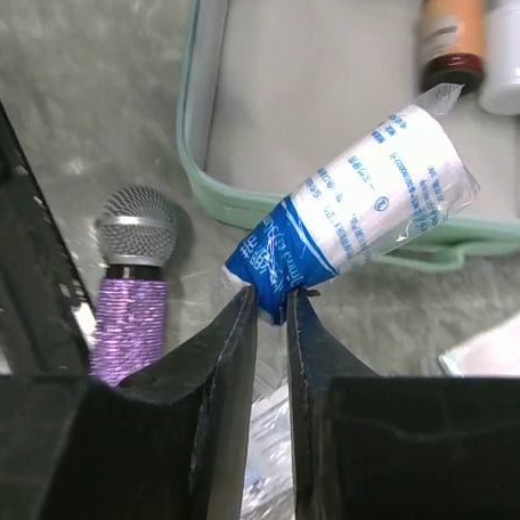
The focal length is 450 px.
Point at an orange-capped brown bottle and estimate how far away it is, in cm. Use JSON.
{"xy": [453, 13], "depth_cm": 30.4}
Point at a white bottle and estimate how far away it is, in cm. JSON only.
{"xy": [516, 89], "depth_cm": 30.3}
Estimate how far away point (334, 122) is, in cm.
32.7
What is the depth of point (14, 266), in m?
0.299
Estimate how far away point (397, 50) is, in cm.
34.2
